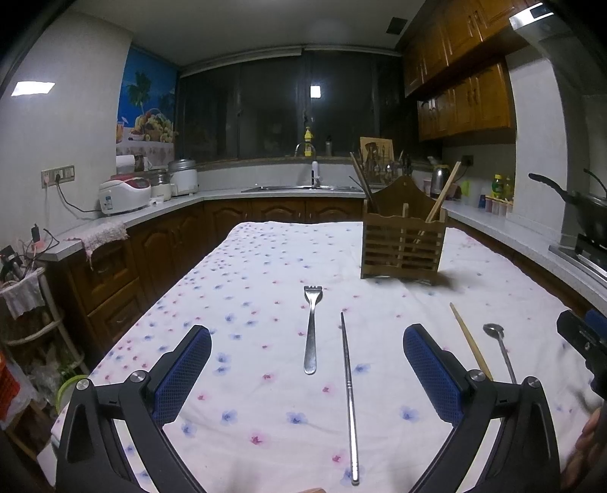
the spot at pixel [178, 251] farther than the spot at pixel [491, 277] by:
0.84 m
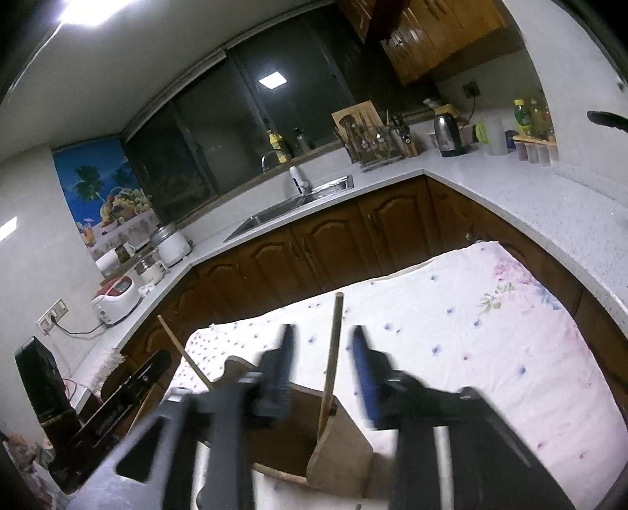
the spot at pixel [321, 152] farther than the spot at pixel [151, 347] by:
0.57 m
